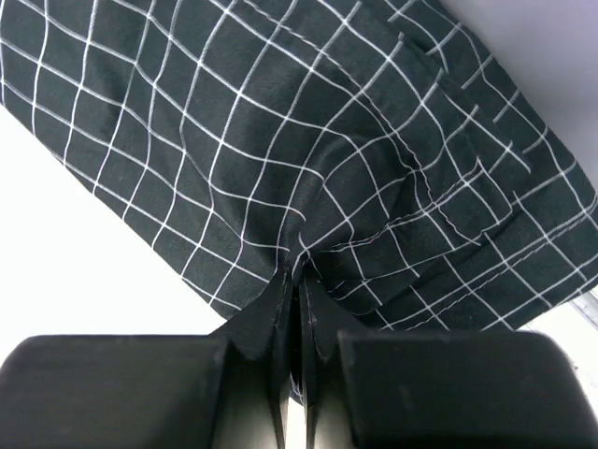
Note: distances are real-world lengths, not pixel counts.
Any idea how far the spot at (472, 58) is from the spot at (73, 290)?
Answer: 0.196 metres
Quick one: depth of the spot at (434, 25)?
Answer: 0.130 metres
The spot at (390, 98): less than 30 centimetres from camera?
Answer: Yes
